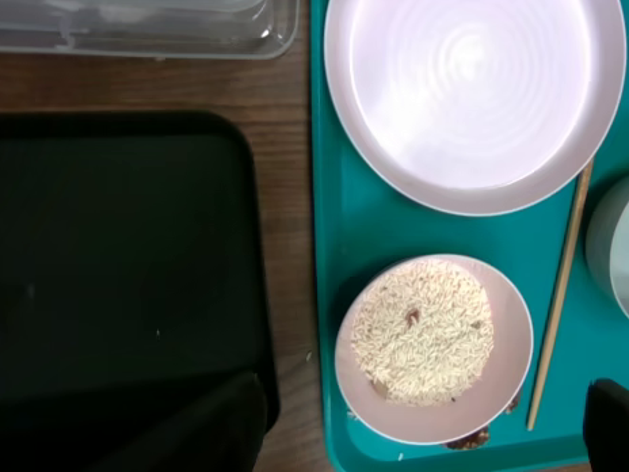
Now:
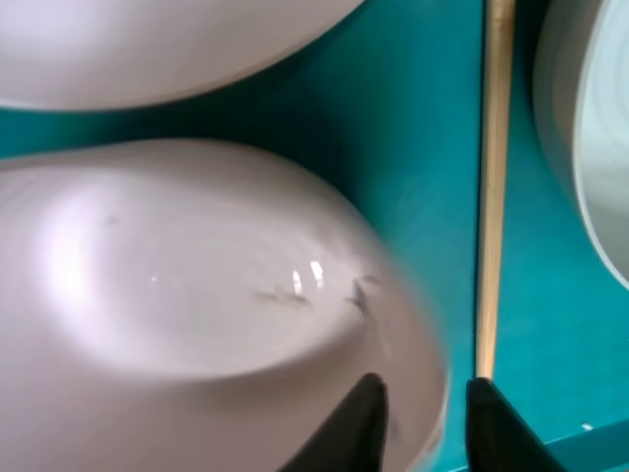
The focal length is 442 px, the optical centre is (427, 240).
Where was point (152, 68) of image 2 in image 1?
[473, 205]
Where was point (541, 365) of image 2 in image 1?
[568, 376]
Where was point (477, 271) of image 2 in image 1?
[550, 313]
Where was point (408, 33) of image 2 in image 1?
[544, 208]
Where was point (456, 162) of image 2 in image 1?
[550, 260]
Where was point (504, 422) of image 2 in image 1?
on the gripper
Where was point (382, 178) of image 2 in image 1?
[522, 261]
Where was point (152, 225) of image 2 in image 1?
[435, 261]
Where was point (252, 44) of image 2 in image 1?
[508, 204]
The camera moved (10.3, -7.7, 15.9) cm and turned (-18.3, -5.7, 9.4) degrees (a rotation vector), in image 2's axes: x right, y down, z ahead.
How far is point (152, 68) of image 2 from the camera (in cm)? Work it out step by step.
Match in image 1: (473, 205)
Lens distortion: small
Without the rotation = (473, 205) rotated by (18.3, 5.7, -9.4) degrees = (505, 41)
Disparity in x = 505 − 152 = 353 px
Pixels from centre = 505 − 427 = 78 px
Depth = (focal length × move right − pixels from centre × move ahead) ÷ disparity = (442 × 10.3 − 78 × 15.9) ÷ 353 = (4552.6 − 1240.2) ÷ 353 = 3312.4 ÷ 353 = 9.4 cm
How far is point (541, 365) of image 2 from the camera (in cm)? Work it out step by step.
Match in image 1: (568, 376)
Lens distortion: small
Without the rotation = (568, 376) rotated by (18.3, 5.7, -9.4) degrees = (621, 205)
Disparity in y = 205 − 365 = -160 px
Pixels from centre = 205 − 240 = -35 px
Depth = (focal length × move down − pixels from centre × move ahead) ÷ disparity = (442 × (-7.7) − (-35) × 15.9) ÷ (-160) = (-3403.4 − (-556.5)) ÷ (-160) = -2846.9 ÷ (-160) = 17.8 cm
